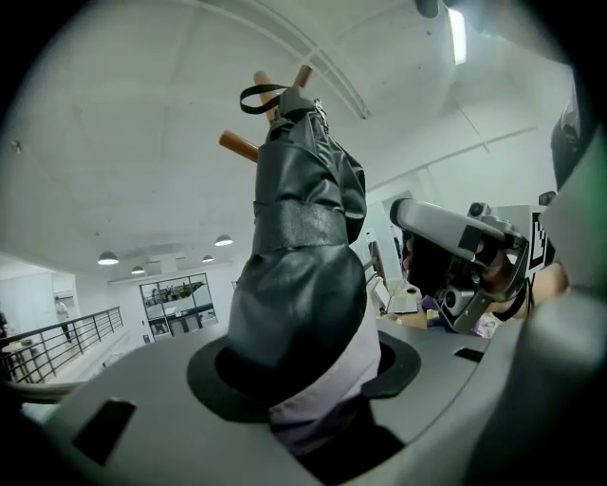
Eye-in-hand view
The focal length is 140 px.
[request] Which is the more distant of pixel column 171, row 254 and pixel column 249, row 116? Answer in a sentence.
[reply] It would be pixel column 171, row 254.
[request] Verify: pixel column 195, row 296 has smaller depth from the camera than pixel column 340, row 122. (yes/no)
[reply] no
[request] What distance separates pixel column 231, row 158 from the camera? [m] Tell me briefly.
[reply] Roughly 2.4 metres from the viewpoint.
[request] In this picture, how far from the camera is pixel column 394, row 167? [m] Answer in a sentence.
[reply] I'd estimate 1.9 metres.
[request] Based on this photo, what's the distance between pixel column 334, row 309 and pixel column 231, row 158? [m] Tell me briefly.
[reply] About 3.3 metres.
